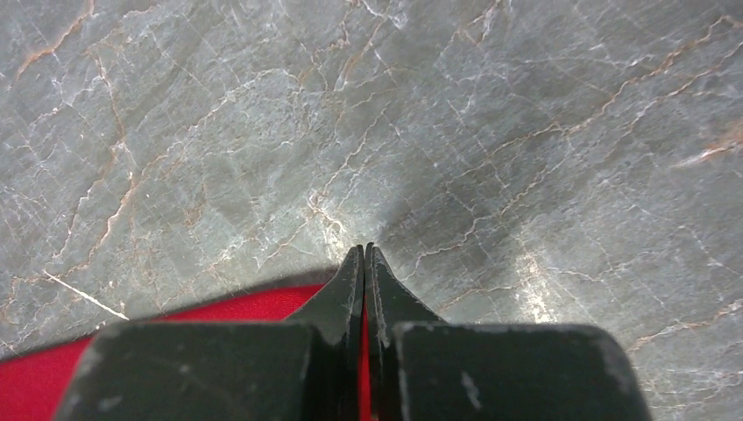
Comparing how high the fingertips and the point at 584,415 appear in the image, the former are higher.
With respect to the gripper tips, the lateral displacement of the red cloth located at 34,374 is 22cm to the left.
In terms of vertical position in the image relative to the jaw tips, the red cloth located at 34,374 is further down.
